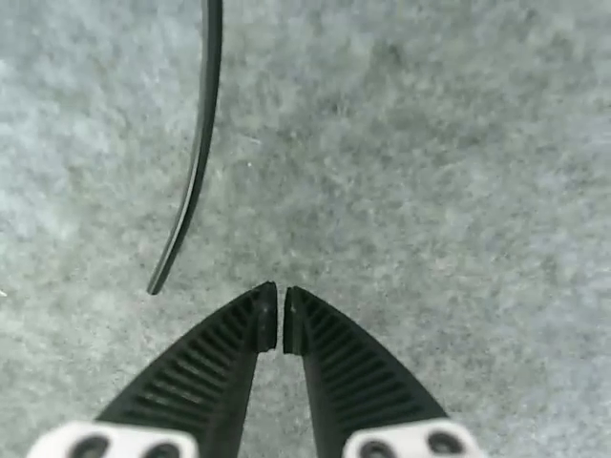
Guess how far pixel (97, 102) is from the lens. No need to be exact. ~113 mm.
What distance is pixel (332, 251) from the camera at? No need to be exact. ~127 mm.
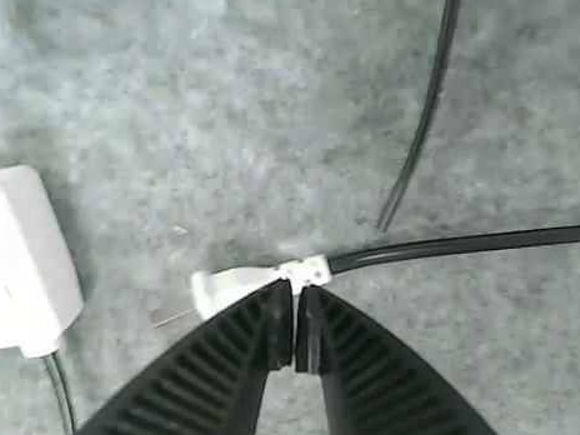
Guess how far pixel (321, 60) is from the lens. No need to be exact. ~151 mm.
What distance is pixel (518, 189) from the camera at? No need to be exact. ~157 mm.
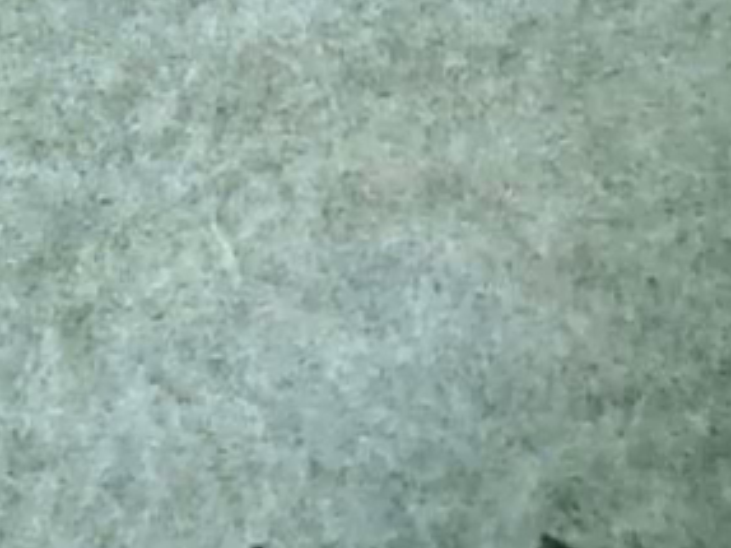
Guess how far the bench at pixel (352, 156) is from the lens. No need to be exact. ~181 mm.
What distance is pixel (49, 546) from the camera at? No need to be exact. ~168 mm.
